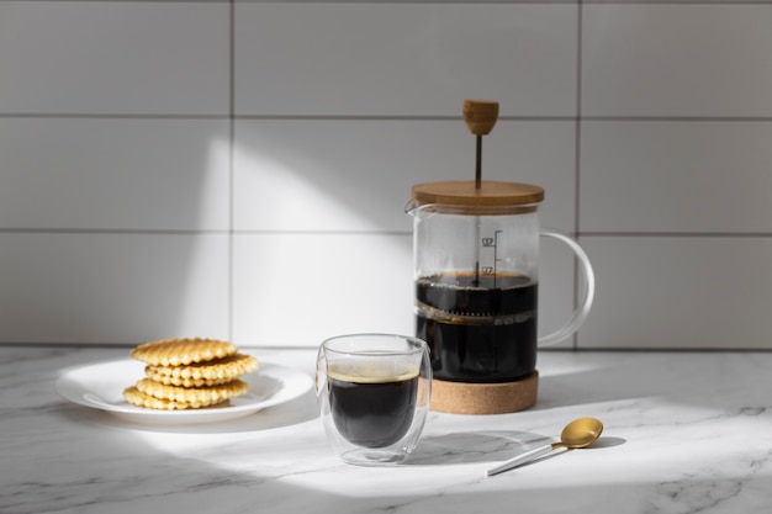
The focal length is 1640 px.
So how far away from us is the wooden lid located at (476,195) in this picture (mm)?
Its depth is about 1267 millimeters.

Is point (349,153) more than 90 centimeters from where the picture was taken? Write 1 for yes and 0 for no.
1

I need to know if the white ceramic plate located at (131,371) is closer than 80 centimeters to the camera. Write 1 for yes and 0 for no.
0

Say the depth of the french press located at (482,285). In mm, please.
I'd say 1272 millimeters.

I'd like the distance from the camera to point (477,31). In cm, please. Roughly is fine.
It's roughly 148 centimeters from the lens.

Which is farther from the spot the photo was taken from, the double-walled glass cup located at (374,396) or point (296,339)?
I'd go with point (296,339).

